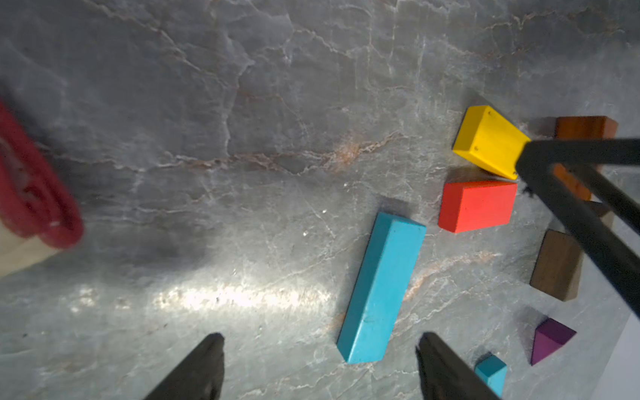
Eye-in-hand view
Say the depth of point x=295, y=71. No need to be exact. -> That's 12 centimetres.
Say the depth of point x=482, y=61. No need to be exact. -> That's 17 centimetres.
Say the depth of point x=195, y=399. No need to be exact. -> That's 7 centimetres.
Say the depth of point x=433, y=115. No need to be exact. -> That's 16 centimetres.
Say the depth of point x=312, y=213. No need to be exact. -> That's 14 centimetres.
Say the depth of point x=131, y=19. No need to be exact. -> That's 9 centimetres.
